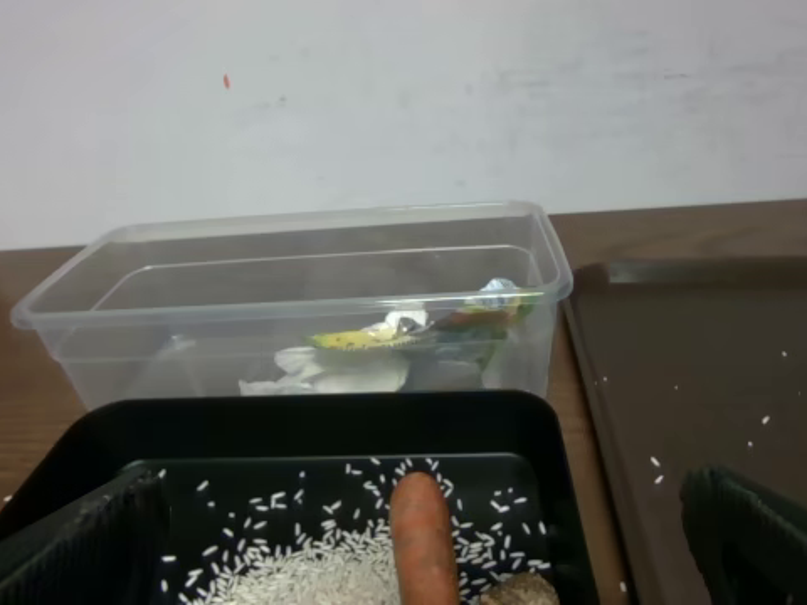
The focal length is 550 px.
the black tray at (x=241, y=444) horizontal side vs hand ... left
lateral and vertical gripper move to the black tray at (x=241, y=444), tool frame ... left 0.109 metres, down 0.145 metres
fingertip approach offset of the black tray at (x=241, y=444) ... 0.182 metres
